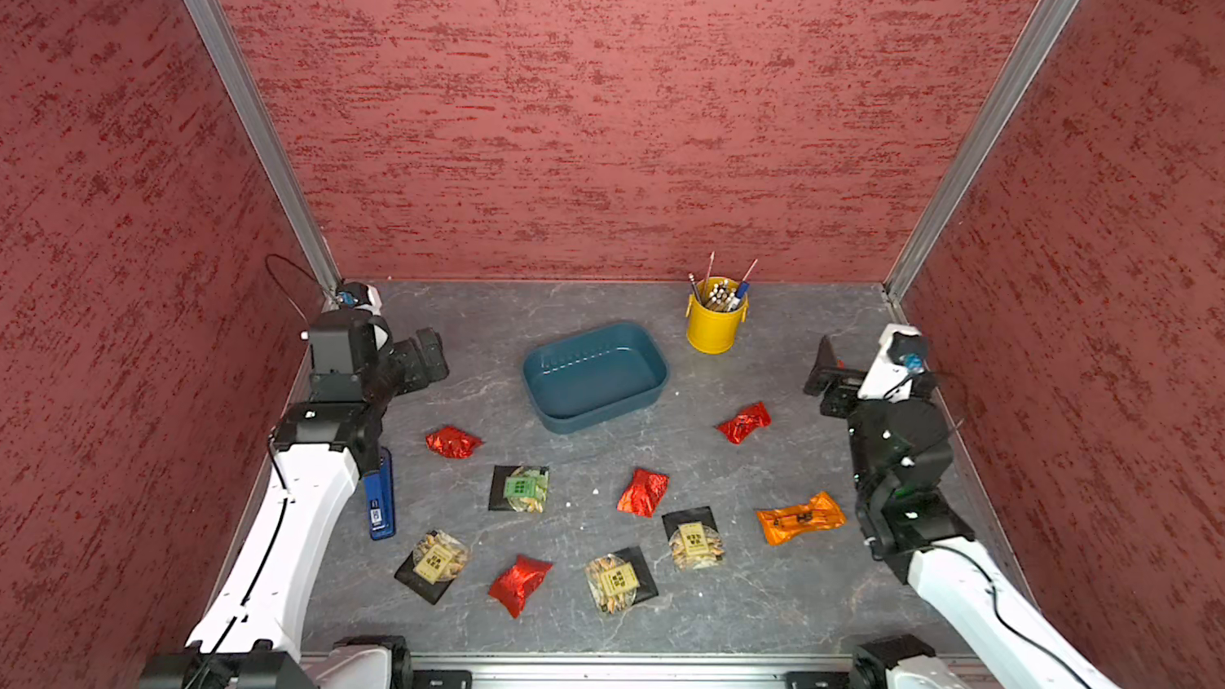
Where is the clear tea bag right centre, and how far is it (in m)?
(694, 541), 0.889 m
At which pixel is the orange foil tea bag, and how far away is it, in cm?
(777, 525), 88.3 cm
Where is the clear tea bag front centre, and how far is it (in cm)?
(613, 583), 85.1 cm
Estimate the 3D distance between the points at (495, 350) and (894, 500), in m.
0.731
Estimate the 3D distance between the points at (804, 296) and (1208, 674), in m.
0.780
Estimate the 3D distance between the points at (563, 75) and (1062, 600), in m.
1.063
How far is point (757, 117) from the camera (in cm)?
97.8
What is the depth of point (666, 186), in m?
1.084
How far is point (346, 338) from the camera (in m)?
0.583
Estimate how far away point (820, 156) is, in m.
1.030
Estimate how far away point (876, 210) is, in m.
1.141
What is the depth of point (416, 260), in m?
1.218
